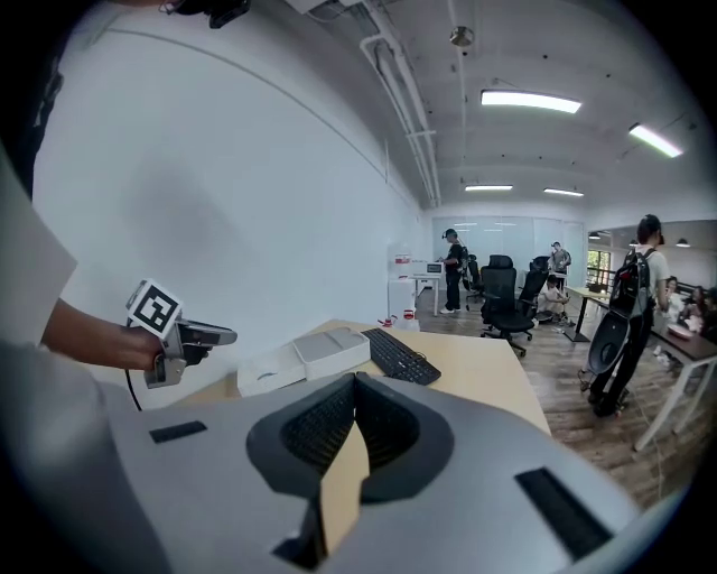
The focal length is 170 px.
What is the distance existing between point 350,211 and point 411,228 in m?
2.30

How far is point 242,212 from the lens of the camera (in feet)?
1.79

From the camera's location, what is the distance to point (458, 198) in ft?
13.48

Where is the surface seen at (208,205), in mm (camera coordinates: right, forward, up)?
(-509, 431, 292)

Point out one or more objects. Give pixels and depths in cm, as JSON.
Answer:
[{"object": "box", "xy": [269, 369], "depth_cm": 53.9}, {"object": "keyboard", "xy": [402, 357], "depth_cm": 58.7}, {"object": "lid", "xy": [331, 350], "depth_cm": 55.7}]

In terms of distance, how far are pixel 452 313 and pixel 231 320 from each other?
3320mm

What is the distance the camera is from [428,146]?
5.884 feet

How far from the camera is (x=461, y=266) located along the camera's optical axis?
2.73 meters

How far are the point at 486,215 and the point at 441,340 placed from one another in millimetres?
5037

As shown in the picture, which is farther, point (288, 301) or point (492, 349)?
point (288, 301)

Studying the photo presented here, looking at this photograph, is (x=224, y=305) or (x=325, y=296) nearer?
(x=224, y=305)

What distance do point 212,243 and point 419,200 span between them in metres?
4.80

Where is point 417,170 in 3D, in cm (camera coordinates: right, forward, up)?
(130.9, 319.3, 267.0)

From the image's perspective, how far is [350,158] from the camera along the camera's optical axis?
1154mm

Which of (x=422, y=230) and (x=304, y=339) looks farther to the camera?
(x=422, y=230)

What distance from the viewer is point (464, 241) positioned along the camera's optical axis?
4273 mm

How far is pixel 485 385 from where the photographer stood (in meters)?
0.41

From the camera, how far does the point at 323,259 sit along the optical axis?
0.99 metres
